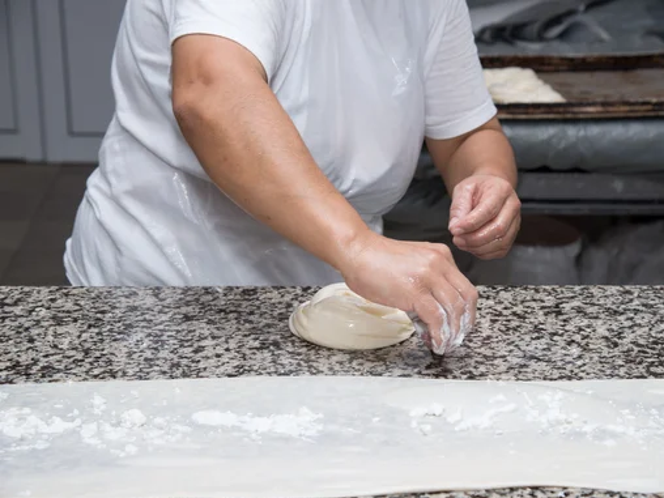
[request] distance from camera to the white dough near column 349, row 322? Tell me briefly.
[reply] About 1.83 meters.
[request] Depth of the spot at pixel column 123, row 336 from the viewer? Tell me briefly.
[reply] About 1.86 meters.
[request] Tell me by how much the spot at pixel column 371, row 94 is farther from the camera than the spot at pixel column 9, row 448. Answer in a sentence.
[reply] Depth difference is 0.56 meters.
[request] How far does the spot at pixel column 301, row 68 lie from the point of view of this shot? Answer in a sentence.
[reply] It's roughly 2.07 meters from the lens.
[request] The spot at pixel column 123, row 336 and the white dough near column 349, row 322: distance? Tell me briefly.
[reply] roughly 0.29 meters
